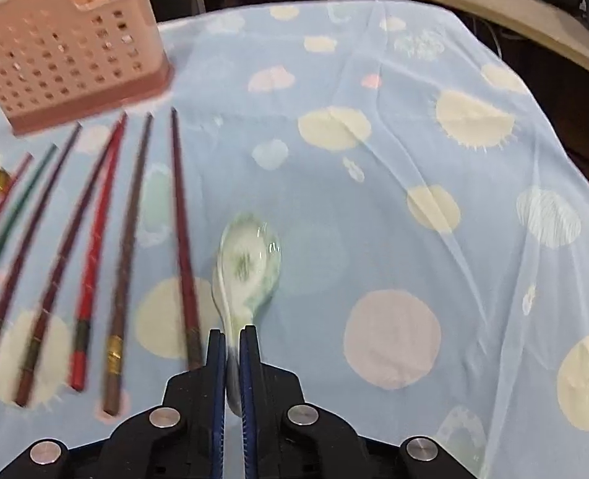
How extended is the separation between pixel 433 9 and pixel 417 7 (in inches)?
0.78

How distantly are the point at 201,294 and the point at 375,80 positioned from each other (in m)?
0.223

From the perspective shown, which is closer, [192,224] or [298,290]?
[298,290]

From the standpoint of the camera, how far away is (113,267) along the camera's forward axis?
0.205 meters

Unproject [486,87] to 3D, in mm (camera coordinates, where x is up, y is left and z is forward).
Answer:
(126, -166, 277)

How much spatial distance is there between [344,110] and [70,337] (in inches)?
9.30

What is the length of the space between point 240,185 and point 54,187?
0.152 m

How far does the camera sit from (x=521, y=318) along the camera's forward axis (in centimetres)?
16.5

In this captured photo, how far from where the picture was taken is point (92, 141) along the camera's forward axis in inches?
11.24

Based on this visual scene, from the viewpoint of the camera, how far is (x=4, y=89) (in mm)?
275

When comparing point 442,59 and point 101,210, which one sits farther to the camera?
point 442,59

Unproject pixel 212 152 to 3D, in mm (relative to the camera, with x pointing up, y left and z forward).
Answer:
(60, 56, 257)

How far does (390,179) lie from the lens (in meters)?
0.224

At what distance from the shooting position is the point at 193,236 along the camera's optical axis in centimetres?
21.4

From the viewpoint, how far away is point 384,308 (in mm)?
179

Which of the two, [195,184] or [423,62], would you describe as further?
[423,62]

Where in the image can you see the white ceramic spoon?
(245, 258)

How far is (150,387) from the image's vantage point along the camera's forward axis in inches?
6.35
